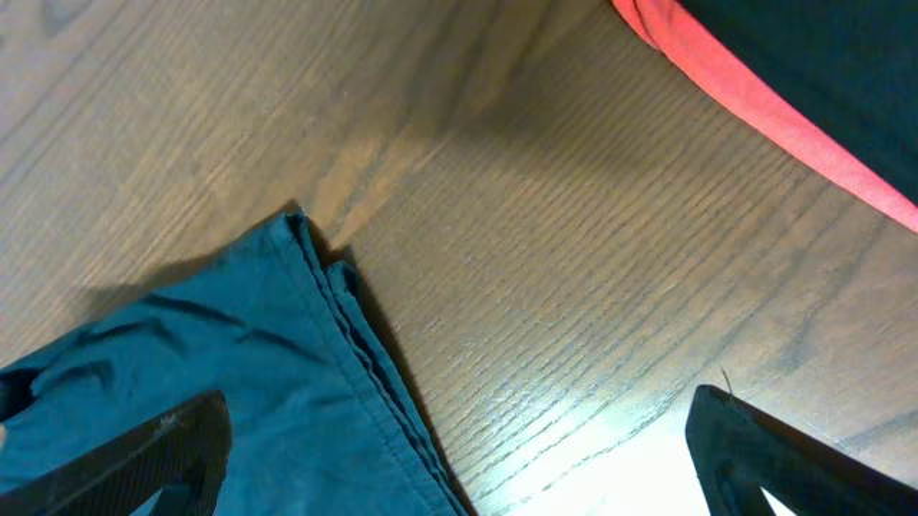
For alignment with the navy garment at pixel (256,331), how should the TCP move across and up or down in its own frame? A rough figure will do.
0.11 metres left, then 0.07 metres down
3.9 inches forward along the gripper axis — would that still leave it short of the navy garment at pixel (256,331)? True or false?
true
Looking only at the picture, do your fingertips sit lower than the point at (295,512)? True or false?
false
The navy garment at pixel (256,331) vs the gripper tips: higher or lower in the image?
higher
